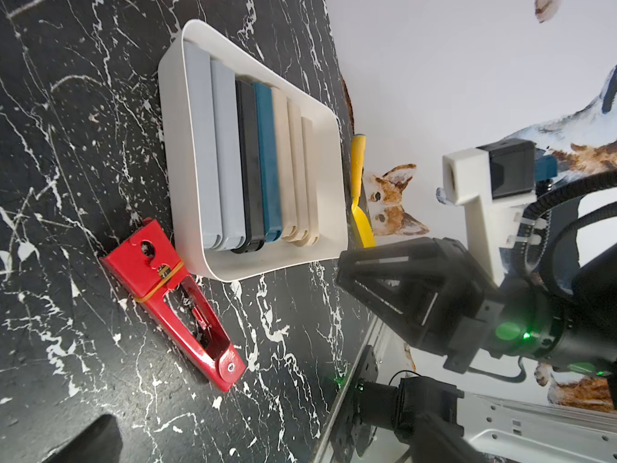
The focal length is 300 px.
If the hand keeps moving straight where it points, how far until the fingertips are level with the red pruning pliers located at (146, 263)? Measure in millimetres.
120 millimetres
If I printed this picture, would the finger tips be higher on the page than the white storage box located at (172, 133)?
no
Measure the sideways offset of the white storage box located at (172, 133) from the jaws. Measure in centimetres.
left by 7.2 centimetres
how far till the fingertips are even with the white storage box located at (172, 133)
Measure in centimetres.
18.4 centimetres
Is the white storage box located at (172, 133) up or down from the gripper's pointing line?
up
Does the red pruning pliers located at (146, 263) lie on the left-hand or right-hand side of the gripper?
left
